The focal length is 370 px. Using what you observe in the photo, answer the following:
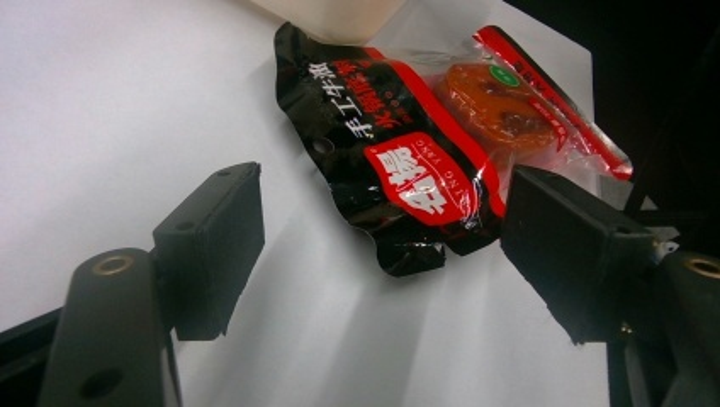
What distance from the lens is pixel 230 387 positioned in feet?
0.302

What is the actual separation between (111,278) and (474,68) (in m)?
0.174

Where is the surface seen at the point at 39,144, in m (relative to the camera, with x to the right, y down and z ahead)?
(-0.099, -0.018, 0.113)

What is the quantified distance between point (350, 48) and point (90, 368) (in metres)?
0.165

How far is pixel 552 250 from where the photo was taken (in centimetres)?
8.5

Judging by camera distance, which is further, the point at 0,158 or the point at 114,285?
the point at 0,158

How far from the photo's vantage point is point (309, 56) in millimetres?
162

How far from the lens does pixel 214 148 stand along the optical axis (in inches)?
5.22

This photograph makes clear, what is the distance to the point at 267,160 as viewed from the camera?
137 millimetres

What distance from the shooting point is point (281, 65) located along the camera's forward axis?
155 millimetres

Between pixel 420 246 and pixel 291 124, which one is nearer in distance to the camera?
pixel 420 246

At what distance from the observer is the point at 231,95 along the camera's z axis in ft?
0.491

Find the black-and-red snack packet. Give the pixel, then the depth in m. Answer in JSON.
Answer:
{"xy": [399, 160], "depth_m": 0.141}

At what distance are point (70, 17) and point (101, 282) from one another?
140 millimetres

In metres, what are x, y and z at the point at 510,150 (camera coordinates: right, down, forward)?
(0.063, -0.023, 0.155)

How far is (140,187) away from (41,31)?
8.2 centimetres

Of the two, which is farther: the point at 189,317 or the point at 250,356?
the point at 250,356

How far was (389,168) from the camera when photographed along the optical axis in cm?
13.8
